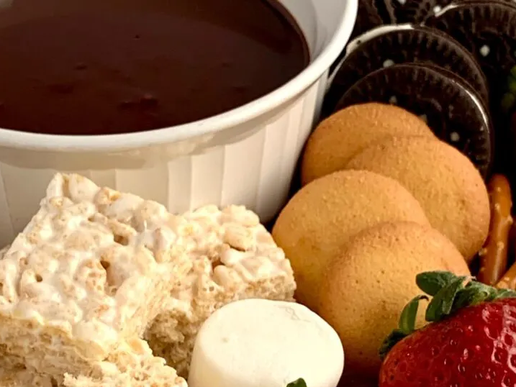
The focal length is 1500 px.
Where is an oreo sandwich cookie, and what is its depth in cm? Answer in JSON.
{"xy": [404, 53], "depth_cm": 38.4}
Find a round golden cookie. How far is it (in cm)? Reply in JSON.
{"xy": [336, 221], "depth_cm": 34.9}
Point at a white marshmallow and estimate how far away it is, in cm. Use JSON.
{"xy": [263, 358], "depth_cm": 31.5}
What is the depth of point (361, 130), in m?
0.374
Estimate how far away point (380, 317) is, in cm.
33.6
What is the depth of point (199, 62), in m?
0.363
